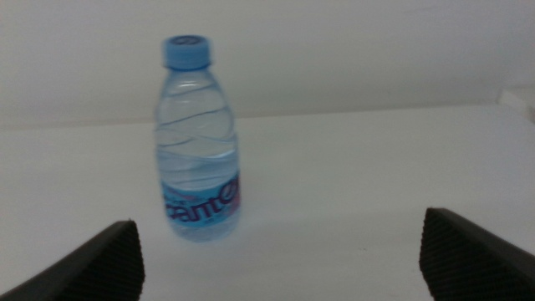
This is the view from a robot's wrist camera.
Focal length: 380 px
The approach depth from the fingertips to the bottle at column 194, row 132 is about 5.7 inches.
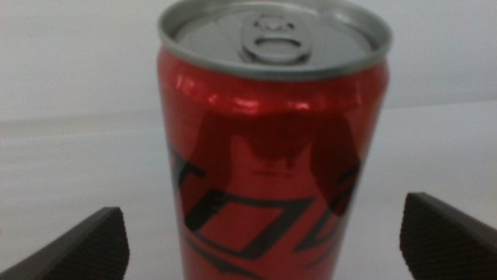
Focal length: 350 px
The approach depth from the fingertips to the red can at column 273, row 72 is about 10.4 inches.
